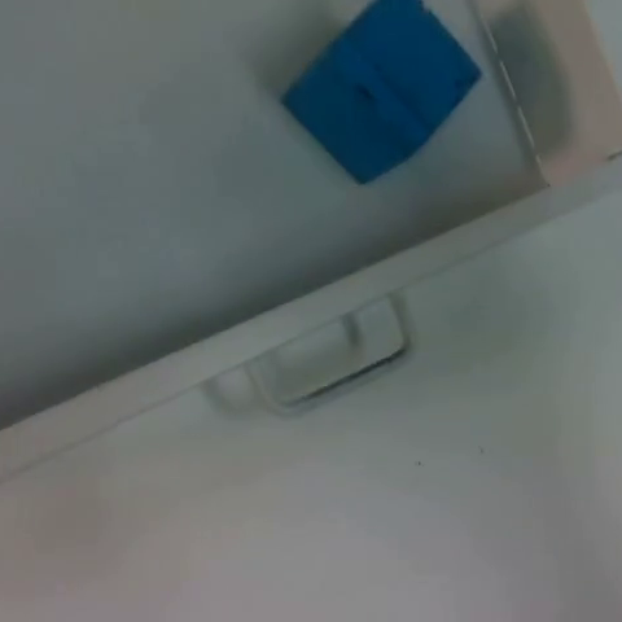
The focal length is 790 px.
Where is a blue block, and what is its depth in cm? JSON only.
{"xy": [382, 90], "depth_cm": 30.5}
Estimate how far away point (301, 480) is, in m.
0.315
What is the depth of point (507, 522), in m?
0.350
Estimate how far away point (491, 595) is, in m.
0.340
